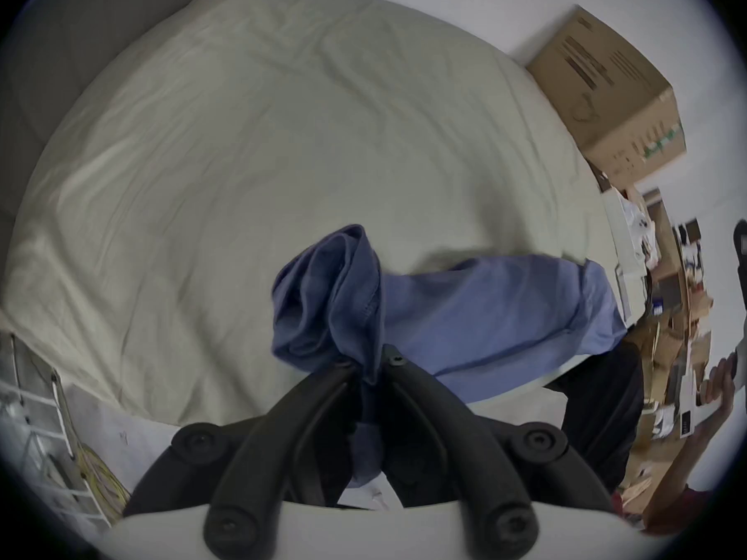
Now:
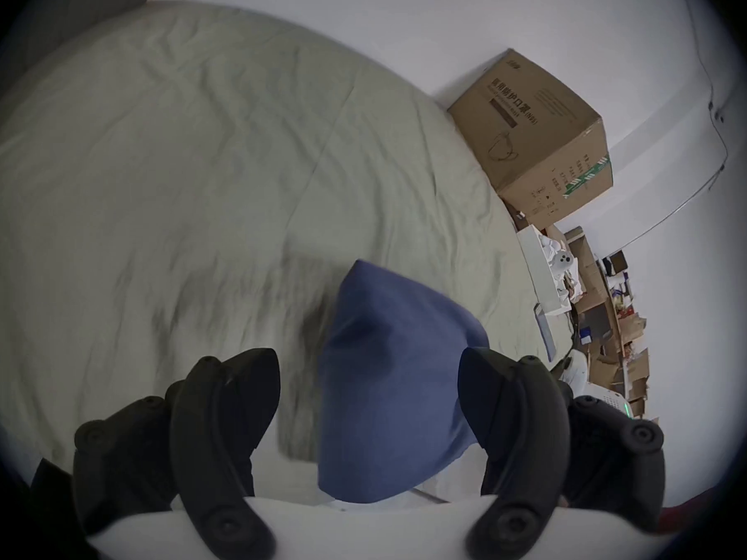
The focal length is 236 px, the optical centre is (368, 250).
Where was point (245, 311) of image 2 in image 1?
[438, 264]
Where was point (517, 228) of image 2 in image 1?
[601, 190]
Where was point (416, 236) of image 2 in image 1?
[530, 201]
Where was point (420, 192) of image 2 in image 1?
[527, 162]
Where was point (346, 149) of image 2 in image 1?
[469, 127]
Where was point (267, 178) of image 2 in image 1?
[427, 159]
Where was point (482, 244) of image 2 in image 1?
[575, 207]
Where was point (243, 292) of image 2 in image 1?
[435, 250]
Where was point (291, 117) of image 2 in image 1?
[420, 99]
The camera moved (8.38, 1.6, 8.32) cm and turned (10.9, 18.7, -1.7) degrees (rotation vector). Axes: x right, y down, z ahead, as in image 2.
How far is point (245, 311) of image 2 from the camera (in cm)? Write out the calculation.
In image 1: (438, 264)
Lens distortion: too large to triangulate
Estimated depth ≈ 15.7 cm
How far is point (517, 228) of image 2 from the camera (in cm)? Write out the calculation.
In image 1: (601, 190)
Lens distortion: too large to triangulate
Estimated depth ≈ 71.4 cm
